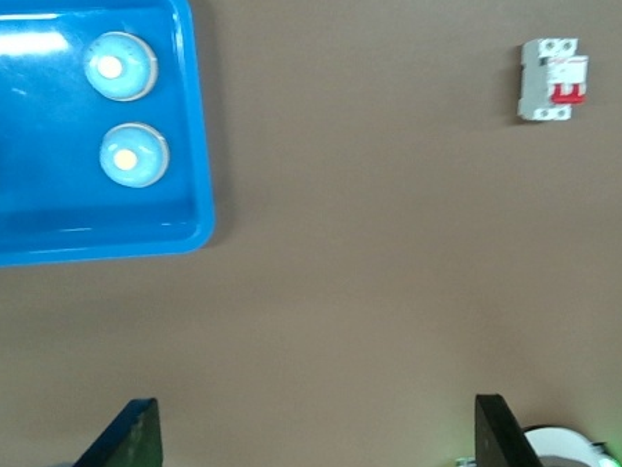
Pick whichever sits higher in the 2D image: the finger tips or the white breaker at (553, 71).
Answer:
The white breaker at (553, 71)
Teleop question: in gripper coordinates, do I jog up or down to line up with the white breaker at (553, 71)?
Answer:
Up
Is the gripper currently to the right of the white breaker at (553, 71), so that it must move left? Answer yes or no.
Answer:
No
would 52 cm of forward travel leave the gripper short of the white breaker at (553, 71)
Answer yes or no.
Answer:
No
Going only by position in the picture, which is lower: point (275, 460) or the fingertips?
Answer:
Point (275, 460)
